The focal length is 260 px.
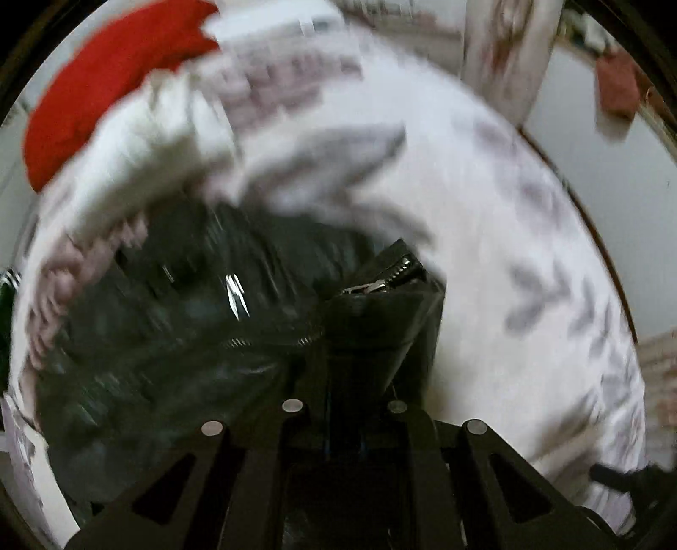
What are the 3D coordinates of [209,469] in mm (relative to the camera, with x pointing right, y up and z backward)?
(-31, -44, -45)

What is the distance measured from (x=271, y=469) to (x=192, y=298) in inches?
8.02

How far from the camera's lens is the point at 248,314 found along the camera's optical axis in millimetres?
208

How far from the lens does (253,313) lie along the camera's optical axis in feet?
0.683

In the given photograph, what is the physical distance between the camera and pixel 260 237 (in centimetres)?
22.8

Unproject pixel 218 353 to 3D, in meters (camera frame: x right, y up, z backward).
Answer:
(-0.102, -0.057, -0.198)

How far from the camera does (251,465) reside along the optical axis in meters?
0.049

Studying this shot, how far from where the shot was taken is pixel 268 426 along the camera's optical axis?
63 mm

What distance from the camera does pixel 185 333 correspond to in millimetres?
204

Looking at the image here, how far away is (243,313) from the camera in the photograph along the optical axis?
0.208 meters

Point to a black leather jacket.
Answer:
(177, 338)

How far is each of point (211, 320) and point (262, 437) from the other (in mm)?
175

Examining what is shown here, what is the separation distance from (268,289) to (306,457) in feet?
0.546

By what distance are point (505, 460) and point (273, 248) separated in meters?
0.219

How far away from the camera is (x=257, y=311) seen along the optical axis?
20.9 centimetres

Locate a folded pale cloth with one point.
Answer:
(139, 139)
